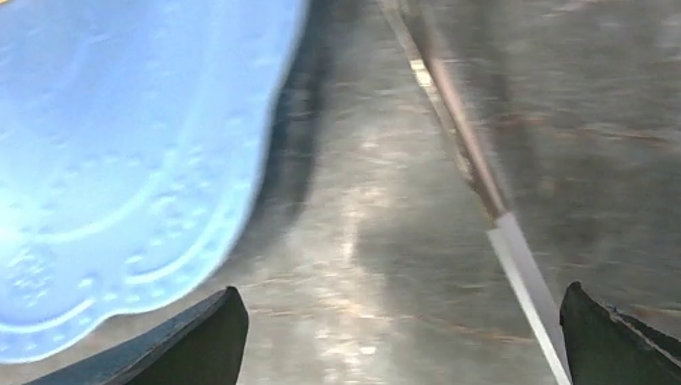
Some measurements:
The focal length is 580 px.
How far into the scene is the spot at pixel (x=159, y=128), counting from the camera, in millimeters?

Around 205mm.

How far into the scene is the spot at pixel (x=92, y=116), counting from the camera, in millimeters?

Around 217mm.

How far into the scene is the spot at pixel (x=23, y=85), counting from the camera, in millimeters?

Around 229mm.

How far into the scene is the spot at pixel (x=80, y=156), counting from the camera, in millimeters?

Around 221mm.

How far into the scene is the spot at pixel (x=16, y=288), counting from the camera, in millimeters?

Around 232mm.

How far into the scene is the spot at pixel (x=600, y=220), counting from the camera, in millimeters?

Around 150mm.

